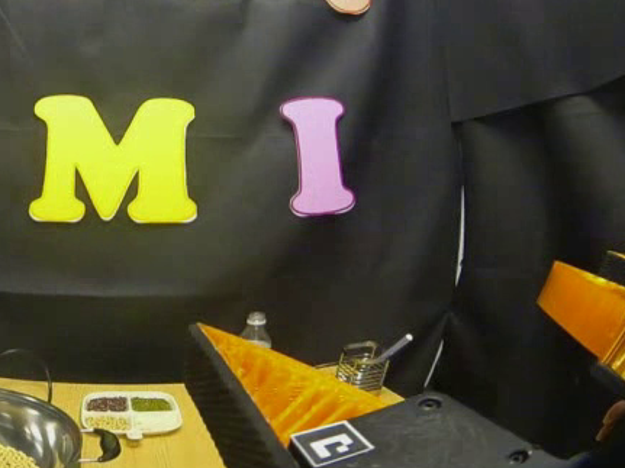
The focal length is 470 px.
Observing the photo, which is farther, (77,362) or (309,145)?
(309,145)

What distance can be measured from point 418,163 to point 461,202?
0.189 meters

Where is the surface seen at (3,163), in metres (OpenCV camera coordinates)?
(-0.607, -0.149, 0.760)

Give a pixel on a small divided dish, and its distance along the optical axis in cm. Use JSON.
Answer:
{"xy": [134, 410], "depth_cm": 67.5}

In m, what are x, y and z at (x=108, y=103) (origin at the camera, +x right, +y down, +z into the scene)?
(-0.422, -0.312, 0.866)

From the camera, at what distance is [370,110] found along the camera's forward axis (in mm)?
1136

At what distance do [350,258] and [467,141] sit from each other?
0.472m

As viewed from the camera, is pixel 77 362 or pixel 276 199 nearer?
pixel 77 362

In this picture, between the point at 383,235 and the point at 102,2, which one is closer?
the point at 102,2

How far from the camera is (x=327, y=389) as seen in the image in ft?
0.411

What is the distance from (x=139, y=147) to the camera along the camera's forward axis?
907mm

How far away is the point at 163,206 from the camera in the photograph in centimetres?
93.1

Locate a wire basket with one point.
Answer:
[363, 364]

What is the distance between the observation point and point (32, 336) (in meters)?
0.797

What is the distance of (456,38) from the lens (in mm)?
1203

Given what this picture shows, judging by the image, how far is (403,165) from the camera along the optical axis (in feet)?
3.844

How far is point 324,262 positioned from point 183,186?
381mm

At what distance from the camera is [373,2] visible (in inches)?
45.73

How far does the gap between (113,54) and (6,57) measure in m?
0.240
